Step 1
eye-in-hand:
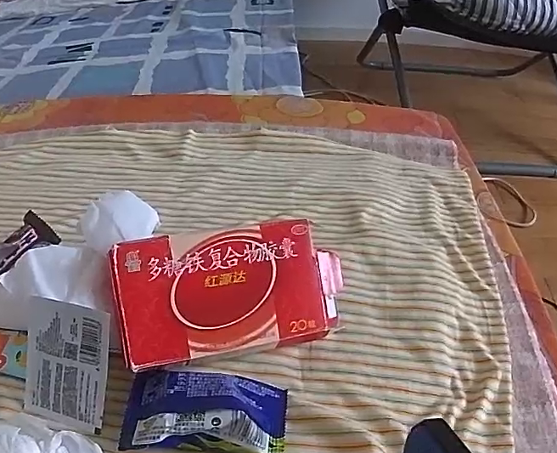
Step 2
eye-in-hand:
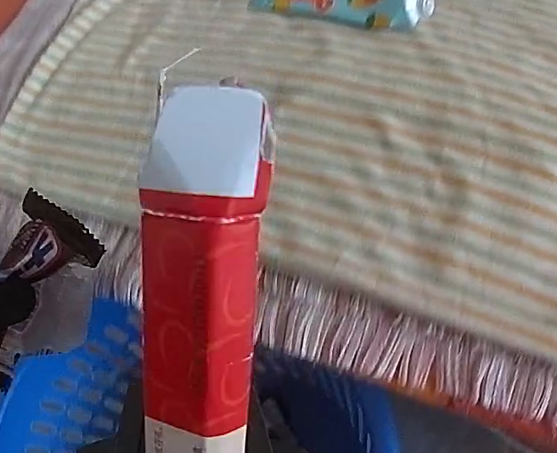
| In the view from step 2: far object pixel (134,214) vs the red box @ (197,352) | pixel (134,214) |
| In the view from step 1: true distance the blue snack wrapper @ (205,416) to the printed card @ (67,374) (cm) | 9.0 |
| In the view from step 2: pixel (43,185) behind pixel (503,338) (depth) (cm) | 8.7 |
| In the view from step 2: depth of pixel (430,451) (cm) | 44.6 |
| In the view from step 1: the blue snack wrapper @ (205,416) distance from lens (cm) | 27.8 |
